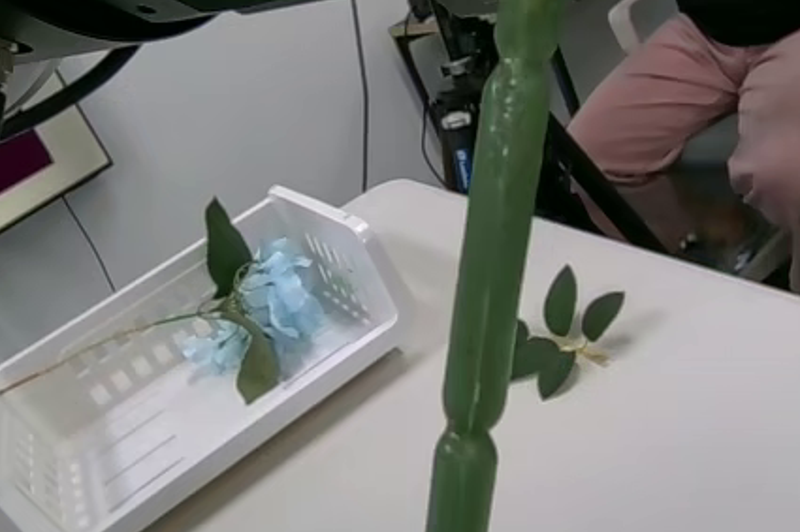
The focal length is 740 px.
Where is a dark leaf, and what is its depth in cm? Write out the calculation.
Pixel: (603, 312)
Edges: (583, 332), (622, 293)
Span in the image = sqrt((622 - 583)^2 + (332 - 293)^2) = 55 px
Actual span ≈ 4.0 cm
Depth = focal length * actual span / span in the image = 740 * 4.0 / 55 = 53.8 cm
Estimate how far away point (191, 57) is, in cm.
242.0
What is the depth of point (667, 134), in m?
1.376
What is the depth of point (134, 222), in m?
2.444
